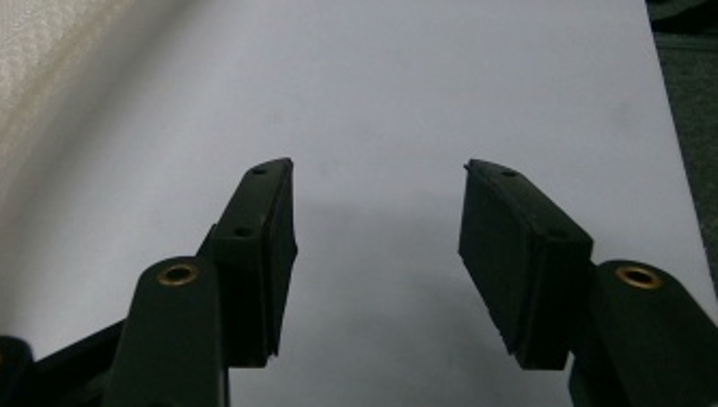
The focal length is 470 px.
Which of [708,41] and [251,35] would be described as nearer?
[251,35]

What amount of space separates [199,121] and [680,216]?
15.6cm

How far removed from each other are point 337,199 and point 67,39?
11.4 cm

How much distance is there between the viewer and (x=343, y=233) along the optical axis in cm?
13.9

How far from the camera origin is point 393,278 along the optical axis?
0.425 ft

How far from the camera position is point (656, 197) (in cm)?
13.4

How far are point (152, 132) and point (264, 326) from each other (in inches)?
4.85

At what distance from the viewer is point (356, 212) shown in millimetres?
142

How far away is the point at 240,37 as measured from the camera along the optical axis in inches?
7.72

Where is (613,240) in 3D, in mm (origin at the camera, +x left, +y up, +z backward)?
(-68, -10, -129)

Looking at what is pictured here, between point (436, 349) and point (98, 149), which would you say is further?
point (98, 149)

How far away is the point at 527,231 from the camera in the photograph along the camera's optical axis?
0.255ft

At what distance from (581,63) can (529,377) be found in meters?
0.111

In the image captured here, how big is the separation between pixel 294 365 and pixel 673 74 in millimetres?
1346

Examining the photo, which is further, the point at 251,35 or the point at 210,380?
the point at 251,35

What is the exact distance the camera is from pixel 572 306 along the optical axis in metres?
0.079

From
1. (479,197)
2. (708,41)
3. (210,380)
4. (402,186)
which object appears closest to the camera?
(210,380)

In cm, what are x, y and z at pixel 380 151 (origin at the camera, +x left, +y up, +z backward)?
(-0.7, 1.7, -15.4)

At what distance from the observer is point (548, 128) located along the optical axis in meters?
0.152

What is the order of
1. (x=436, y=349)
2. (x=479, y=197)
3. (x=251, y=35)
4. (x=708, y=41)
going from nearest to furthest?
(x=479, y=197)
(x=436, y=349)
(x=251, y=35)
(x=708, y=41)

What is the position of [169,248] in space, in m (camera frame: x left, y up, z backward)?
(0.059, -0.014, -0.143)

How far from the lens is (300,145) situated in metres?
0.159
